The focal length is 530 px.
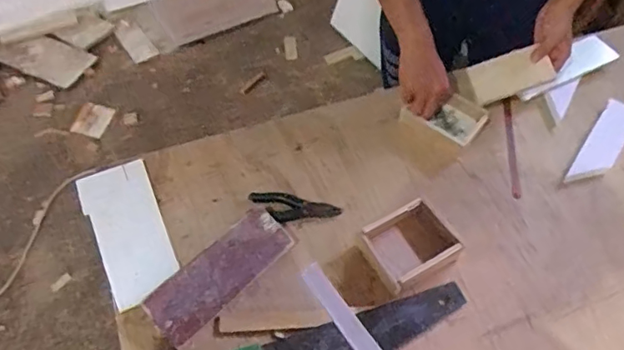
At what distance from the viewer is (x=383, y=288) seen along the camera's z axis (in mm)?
760

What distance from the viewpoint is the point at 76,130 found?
2020mm

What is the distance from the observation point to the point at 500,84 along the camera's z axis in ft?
2.972

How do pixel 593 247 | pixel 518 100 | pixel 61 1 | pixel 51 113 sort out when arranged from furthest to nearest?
pixel 61 1 > pixel 51 113 > pixel 518 100 > pixel 593 247

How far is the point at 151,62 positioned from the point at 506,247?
1703mm

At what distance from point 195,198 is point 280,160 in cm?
15.8

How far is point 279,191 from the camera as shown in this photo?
0.897 m

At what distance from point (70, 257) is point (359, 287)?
3.987 feet

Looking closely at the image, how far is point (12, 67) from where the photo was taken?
2171 mm

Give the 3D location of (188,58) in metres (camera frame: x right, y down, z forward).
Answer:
(-0.503, -0.473, 2.147)

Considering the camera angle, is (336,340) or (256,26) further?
(256,26)

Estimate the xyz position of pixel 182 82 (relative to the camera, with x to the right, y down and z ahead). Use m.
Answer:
(-0.514, -0.365, 2.094)

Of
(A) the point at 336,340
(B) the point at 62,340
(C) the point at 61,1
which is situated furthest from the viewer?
(C) the point at 61,1

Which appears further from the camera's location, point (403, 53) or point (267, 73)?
point (267, 73)

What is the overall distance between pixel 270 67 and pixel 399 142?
1248 millimetres

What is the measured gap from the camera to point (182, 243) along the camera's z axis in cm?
83.4

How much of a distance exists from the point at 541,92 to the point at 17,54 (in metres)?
2.290

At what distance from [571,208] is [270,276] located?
1.669ft

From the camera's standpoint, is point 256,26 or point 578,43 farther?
point 256,26

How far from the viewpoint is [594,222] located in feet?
2.856

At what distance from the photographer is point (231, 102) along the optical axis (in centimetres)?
207.9

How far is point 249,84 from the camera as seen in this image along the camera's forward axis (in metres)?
2.061

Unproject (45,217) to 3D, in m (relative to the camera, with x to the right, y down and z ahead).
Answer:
(-0.870, 0.137, 1.724)
